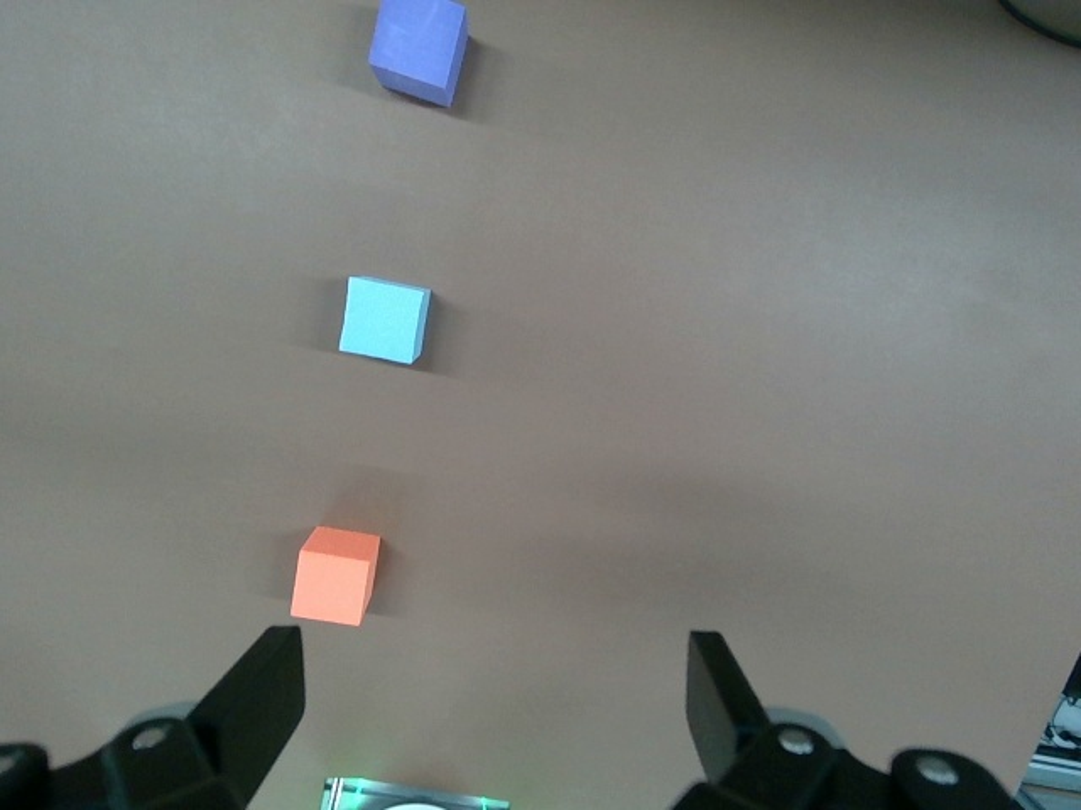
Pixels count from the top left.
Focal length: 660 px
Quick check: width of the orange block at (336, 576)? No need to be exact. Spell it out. Seven centimetres
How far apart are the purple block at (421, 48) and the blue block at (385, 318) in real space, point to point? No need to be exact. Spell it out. Twenty centimetres
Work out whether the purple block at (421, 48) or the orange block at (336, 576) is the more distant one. The orange block
